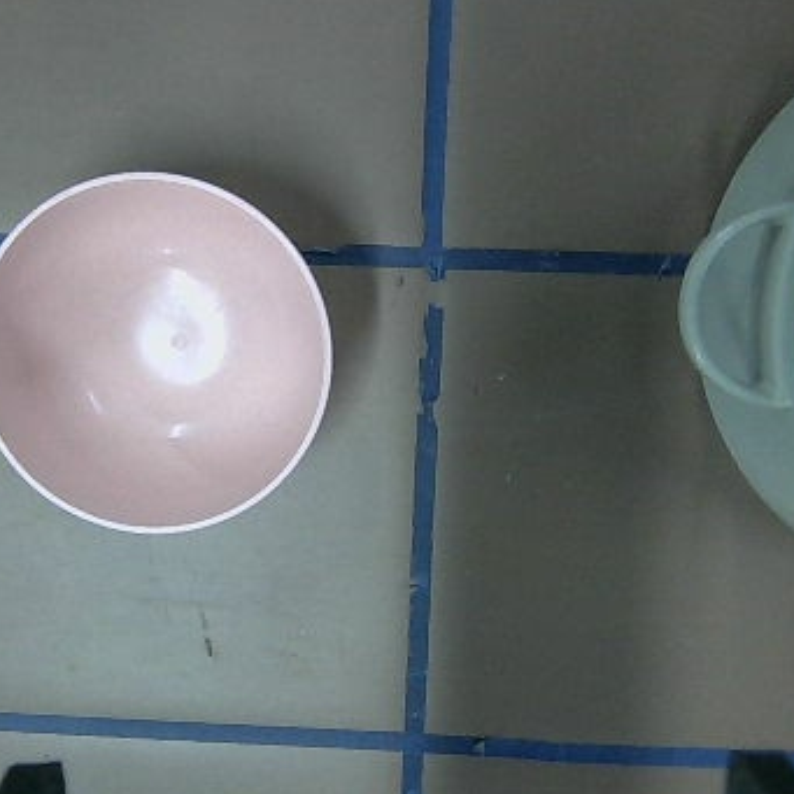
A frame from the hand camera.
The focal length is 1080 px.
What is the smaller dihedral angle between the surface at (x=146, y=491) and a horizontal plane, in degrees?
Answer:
69°
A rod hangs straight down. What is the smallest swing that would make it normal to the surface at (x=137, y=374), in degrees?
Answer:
14°
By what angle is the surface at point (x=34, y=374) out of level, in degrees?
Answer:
72°
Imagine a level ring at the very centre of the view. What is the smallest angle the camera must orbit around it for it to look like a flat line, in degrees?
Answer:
81°
